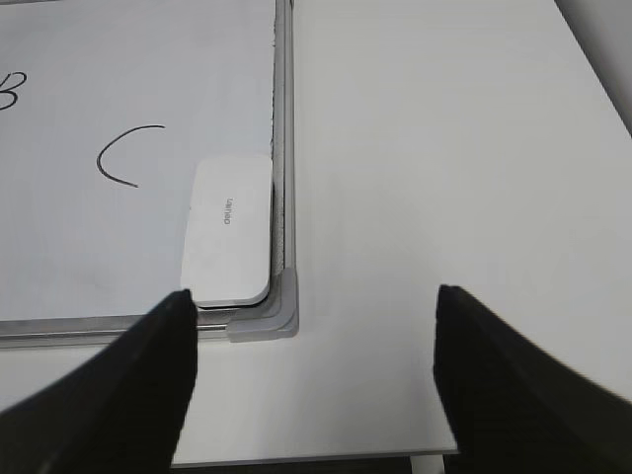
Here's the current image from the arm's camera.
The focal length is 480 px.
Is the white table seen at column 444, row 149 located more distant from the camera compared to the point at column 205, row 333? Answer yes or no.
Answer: yes
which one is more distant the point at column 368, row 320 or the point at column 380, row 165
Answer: the point at column 380, row 165
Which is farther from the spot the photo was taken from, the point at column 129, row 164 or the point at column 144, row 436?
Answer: the point at column 129, row 164
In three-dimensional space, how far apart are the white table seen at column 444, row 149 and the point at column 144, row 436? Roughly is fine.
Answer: 38 cm
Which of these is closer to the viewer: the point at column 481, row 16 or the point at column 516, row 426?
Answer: the point at column 516, row 426
